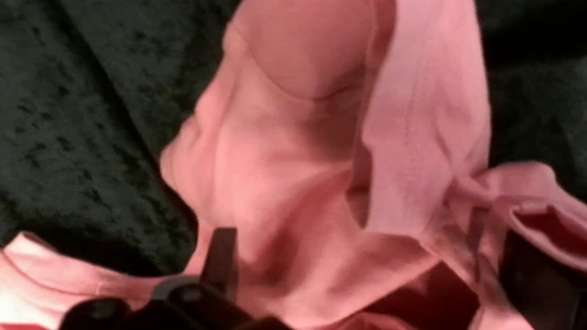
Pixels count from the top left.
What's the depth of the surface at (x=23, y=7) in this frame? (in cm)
16.1 cm
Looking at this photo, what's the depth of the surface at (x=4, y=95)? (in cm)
17.7 cm
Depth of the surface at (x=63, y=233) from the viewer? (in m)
0.211 m
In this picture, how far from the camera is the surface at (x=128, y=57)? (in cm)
16.9 cm
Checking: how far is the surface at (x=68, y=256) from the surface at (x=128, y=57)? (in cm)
9.0 cm
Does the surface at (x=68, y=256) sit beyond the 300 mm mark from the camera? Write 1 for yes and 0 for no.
0
